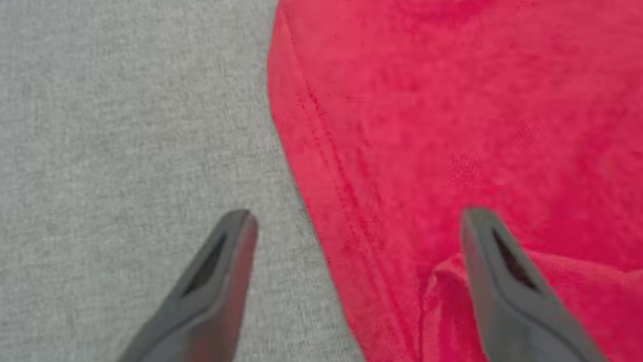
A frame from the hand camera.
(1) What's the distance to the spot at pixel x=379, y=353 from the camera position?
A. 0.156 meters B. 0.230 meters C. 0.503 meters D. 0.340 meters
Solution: A
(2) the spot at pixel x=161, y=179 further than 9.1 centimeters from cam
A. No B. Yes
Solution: B
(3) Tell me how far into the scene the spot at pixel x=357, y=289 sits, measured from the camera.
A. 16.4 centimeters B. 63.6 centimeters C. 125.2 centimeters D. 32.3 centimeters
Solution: A
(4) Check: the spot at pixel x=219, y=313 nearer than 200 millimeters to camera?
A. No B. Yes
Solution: B
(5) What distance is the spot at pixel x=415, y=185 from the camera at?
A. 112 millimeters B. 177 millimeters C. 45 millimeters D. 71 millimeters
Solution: B
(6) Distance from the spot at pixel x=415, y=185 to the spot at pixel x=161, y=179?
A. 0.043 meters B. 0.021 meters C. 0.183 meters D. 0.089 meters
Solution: D
